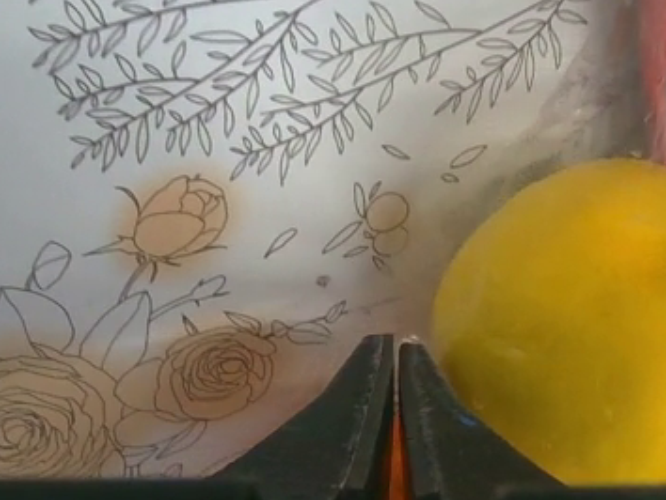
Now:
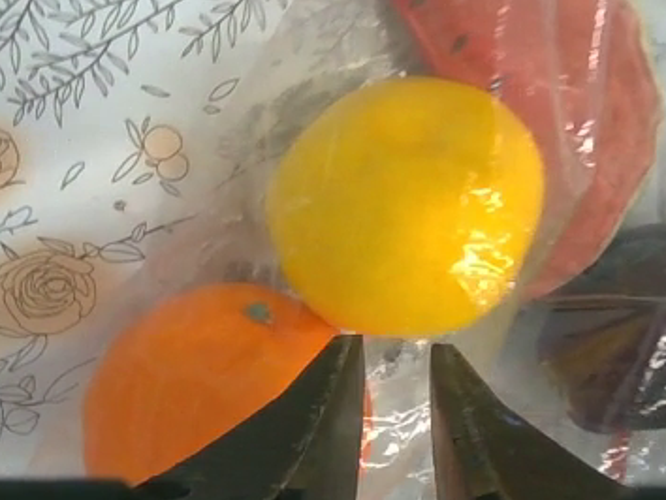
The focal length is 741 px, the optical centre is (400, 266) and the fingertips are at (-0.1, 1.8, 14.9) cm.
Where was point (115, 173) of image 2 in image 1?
[328, 244]
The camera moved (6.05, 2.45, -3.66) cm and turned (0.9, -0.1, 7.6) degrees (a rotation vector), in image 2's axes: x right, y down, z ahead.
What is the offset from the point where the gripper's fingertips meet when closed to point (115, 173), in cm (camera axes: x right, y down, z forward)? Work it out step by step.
Same point in image 1: (328, 244)
Lens distortion: small
Corrected for the turn = (328, 244) rotated by (-0.9, 0.1, -7.6) degrees = (328, 265)
Shift in x = 328 - 115 = 213 px
Pixels from centre = 328 - 400 = -72 px
Depth = (focal length * move right - pixels from centre * move ahead) / shift = (741 * 6.05 - (-72) * (-3.66)) / 213 = (4483.05 - 263.52) / 213 = 4219.53 / 213 = 19.8 cm
Right of the camera = (x - centre x) * depth / focal length = (115 - 400) * 19.8 / 741 = -7.6 cm
Down from the camera = (y - centre y) * depth / focal length = (173 - 266) * 19.8 / 741 = -2.5 cm
Offset = (right, down, depth) - fingertips = (-7.6, -2.5, 19.8) - (-0.1, 1.8, 14.9) = (-7.5, -4.3, 4.9) cm
Is that point where the fingertips would close? no
